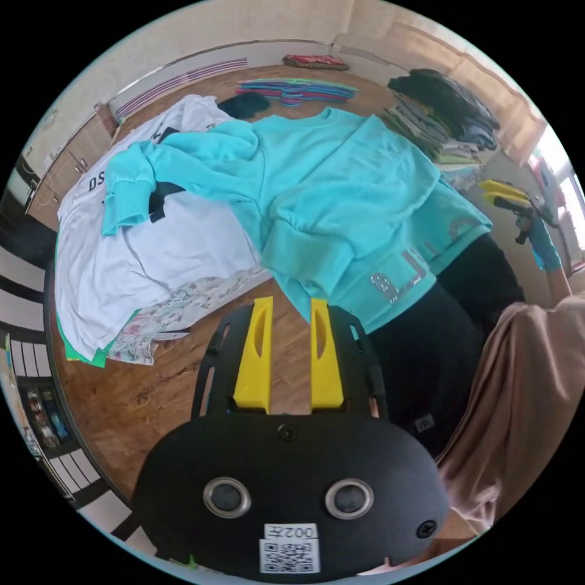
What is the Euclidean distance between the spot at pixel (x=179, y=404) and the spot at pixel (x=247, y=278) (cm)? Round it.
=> They're about 99 centimetres apart.
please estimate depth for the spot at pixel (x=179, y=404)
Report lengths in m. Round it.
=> Close to 0.83 metres.
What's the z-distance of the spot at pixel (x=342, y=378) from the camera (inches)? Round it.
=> Maybe 3 inches.
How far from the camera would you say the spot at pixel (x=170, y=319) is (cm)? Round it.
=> The camera is 48 centimetres from the spot at pixel (x=170, y=319).
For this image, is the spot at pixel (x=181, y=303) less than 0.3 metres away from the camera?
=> no
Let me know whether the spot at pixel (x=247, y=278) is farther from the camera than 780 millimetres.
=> no
